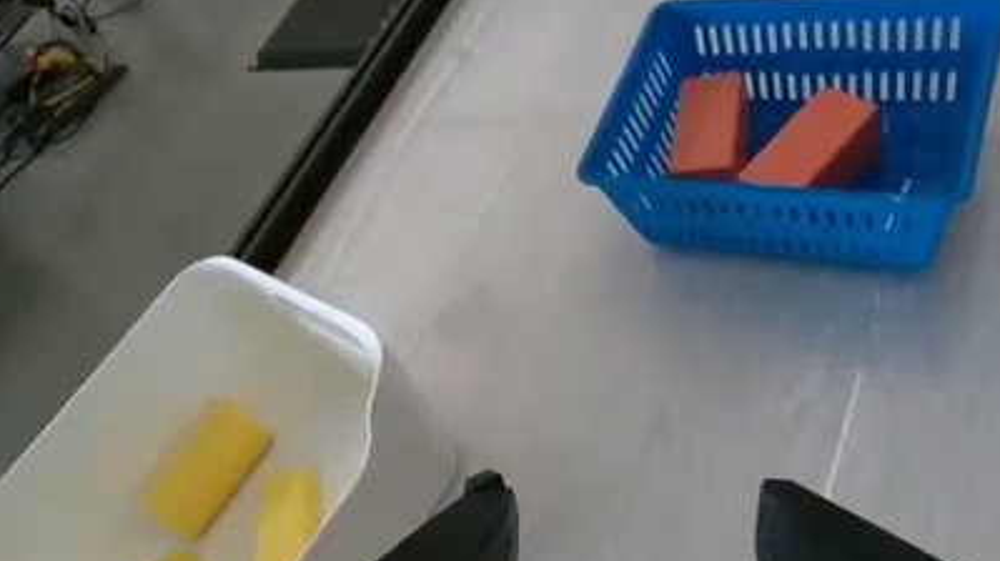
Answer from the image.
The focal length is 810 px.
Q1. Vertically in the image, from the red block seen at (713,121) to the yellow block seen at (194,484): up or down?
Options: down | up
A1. down

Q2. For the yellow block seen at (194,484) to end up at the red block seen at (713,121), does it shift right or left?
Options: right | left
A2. right

